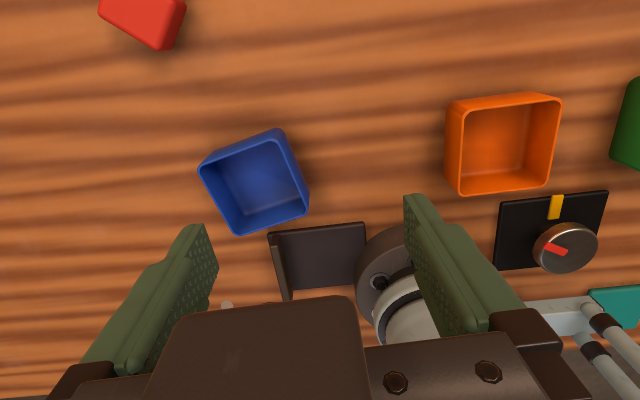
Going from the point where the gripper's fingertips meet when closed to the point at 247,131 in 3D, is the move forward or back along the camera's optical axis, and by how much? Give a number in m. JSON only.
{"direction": "forward", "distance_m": 0.208}

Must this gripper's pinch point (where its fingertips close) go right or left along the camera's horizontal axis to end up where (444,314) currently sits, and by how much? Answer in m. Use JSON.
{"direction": "right", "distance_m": 0.050}

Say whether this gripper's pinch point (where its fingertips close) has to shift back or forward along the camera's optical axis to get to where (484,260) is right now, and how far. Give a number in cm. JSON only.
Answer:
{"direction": "back", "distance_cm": 5.5}

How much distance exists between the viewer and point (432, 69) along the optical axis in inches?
13.21

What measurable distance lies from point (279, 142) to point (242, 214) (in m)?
0.128

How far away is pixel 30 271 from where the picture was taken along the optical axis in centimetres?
45.8

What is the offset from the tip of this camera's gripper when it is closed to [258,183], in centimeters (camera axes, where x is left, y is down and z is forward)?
(6.9, -3.6, 23.4)

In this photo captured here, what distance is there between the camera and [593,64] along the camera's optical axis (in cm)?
33.3

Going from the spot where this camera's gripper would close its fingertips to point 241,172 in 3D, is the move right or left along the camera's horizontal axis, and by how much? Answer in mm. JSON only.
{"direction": "left", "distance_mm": 88}

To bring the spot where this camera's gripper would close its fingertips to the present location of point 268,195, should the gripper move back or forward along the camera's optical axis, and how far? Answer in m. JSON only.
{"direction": "forward", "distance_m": 0.241}

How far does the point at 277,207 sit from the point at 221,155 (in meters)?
0.101

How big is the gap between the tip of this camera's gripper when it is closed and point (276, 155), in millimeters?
233

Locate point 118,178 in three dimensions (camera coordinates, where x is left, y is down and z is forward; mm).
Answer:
(248, -26, 392)

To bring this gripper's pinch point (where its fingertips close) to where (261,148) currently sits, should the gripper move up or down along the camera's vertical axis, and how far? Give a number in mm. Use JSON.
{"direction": "up", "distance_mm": 76}

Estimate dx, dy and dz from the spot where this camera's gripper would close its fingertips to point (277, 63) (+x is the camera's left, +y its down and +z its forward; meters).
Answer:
(0.038, -0.159, 0.176)

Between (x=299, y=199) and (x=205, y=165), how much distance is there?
11.6 centimetres

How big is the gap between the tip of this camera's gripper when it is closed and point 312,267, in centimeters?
29.2

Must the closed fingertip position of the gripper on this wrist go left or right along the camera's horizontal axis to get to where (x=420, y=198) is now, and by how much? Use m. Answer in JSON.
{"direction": "right", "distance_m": 0.051}

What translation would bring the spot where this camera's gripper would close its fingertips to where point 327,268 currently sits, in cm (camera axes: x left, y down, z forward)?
(-1.7, 7.8, 28.3)

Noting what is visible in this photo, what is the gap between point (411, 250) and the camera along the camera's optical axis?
0.146m
